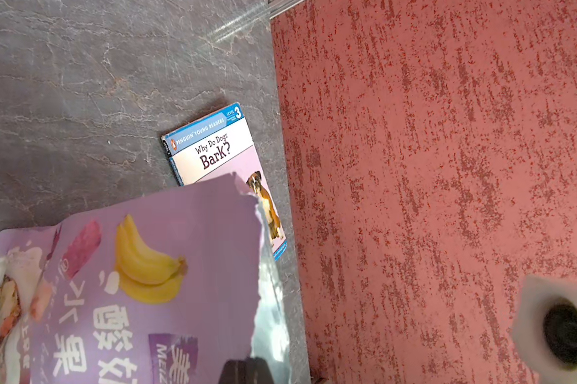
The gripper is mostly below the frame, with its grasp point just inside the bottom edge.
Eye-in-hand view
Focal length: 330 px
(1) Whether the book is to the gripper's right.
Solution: no
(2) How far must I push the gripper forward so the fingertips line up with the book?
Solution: 34.8 cm ahead.
